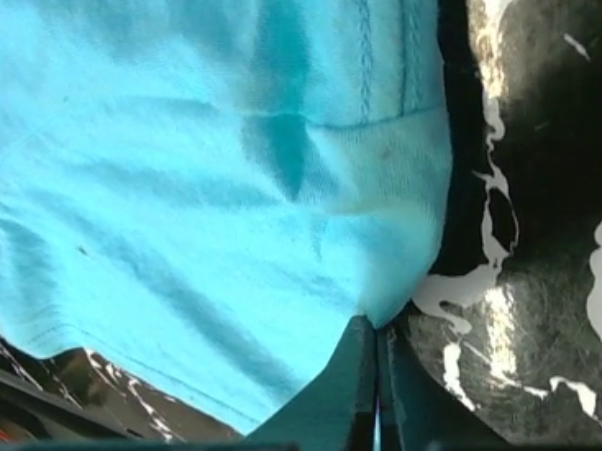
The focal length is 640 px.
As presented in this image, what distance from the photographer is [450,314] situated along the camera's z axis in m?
0.141

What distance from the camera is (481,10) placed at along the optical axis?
9.2cm

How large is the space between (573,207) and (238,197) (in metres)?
0.073

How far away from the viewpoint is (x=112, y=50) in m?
0.140

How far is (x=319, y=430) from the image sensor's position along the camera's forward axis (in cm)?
8.3

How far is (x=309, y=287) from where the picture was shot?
0.154 metres

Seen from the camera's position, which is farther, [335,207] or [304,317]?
[304,317]

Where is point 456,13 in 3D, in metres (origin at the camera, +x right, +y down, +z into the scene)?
(0.023, -0.032, 0.095)

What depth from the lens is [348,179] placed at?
0.390ft

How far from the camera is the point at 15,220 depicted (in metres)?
0.220

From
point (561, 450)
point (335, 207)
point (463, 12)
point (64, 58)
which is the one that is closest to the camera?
point (561, 450)

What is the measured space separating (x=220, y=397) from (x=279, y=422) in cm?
14.9

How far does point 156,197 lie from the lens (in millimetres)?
168

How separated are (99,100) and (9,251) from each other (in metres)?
0.102

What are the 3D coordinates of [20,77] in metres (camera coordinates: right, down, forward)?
(-0.068, -0.036, 0.168)

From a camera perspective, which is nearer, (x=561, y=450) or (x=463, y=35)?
(x=561, y=450)

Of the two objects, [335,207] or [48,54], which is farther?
[48,54]

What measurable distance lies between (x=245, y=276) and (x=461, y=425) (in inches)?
3.69

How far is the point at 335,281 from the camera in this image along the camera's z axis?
146 millimetres

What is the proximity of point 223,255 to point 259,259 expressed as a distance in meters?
0.013

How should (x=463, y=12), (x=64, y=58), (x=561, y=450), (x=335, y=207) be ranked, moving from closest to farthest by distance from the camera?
(x=561, y=450) < (x=463, y=12) < (x=335, y=207) < (x=64, y=58)

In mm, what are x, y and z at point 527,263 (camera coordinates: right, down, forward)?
(43, 7, 119)

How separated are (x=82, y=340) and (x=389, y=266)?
0.173 meters
